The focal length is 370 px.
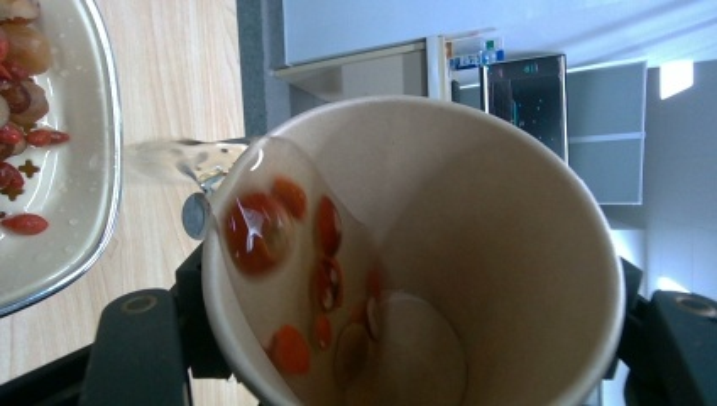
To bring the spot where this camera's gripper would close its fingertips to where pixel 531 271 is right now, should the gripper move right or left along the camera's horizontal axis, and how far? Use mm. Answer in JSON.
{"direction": "right", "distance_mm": 33}

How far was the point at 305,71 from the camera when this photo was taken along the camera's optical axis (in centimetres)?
160.7

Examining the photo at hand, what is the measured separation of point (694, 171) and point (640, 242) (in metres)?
0.509

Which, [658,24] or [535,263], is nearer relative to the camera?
[535,263]

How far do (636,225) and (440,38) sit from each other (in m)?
1.900

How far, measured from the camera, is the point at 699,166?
216.7cm

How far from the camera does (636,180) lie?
6.410 ft

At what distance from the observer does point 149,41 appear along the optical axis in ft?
1.084

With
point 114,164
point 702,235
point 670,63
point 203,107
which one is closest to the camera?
point 114,164

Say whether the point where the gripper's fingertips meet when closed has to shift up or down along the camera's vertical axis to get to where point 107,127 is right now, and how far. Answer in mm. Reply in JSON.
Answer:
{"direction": "up", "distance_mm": 40}

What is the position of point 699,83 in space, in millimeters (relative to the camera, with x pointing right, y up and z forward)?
(1973, 688, 2111)

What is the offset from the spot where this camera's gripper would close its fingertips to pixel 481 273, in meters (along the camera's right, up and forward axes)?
(0.028, -0.015, -0.002)

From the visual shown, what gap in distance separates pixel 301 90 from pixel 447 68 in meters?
0.762

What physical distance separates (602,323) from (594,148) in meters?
2.311

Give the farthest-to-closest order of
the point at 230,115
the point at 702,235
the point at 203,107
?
the point at 702,235 → the point at 230,115 → the point at 203,107

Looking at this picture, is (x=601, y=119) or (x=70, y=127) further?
(x=601, y=119)

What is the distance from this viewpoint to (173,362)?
0.052 metres

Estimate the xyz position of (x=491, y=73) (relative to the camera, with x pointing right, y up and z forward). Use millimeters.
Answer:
(639, 617, 1747)

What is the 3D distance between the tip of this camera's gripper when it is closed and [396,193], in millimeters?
10

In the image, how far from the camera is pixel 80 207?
0.156 metres

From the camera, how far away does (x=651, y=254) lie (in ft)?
7.601

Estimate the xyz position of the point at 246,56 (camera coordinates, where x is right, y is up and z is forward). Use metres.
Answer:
(-0.443, 0.581, 1.455)

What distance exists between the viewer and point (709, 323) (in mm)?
59

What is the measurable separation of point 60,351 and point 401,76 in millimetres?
1404

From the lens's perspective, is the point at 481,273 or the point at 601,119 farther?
the point at 601,119

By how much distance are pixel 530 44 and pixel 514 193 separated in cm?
171.7

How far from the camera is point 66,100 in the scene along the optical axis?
162mm
